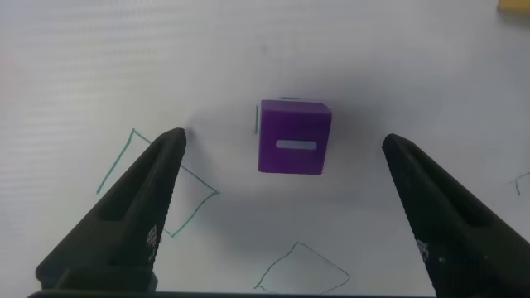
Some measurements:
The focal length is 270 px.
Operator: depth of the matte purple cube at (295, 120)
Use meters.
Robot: around 0.111 meters
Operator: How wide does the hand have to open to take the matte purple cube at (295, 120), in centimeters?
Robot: around 2.9 centimeters
